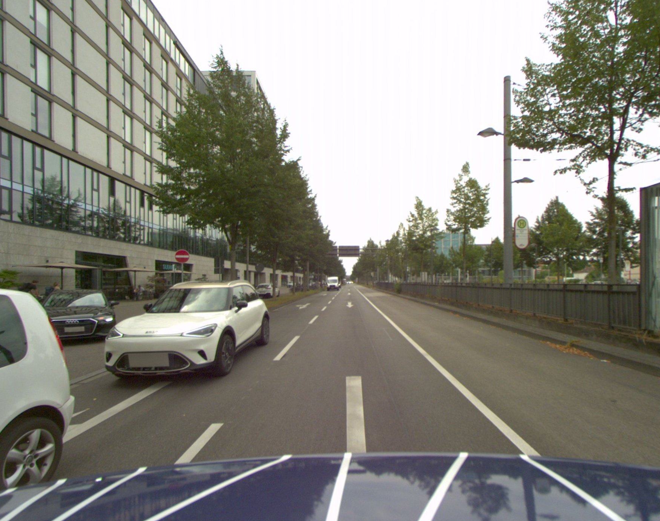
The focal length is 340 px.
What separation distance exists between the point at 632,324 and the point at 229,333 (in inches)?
292

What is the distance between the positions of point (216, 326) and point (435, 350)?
193 inches

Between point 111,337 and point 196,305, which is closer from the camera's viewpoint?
point 111,337

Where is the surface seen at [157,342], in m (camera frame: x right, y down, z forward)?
(-2.54, 1.24, 5.18)

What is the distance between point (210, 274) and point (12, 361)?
4693 cm

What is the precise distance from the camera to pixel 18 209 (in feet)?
70.2

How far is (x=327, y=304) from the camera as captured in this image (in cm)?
2439

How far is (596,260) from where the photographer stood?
122ft

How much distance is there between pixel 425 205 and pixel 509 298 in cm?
1708

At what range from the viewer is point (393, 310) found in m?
18.2

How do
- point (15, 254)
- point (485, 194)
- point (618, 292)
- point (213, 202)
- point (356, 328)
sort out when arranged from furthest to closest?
point (15, 254) → point (485, 194) → point (213, 202) → point (356, 328) → point (618, 292)

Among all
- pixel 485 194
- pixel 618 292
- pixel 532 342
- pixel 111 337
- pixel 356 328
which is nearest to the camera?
pixel 111 337

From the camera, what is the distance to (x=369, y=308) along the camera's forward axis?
1976cm

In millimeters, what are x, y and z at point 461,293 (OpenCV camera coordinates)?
(6268, 1593, 15784)

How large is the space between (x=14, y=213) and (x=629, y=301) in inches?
1121

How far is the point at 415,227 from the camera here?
86.5 feet

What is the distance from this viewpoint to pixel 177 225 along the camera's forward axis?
39522mm

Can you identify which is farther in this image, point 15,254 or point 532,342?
point 15,254

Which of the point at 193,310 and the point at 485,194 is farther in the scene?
the point at 485,194

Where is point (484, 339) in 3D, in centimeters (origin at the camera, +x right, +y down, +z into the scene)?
(421, 216, 892)

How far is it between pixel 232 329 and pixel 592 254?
45.8 meters

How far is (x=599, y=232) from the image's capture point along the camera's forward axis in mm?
36183

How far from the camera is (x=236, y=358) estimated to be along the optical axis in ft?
21.1
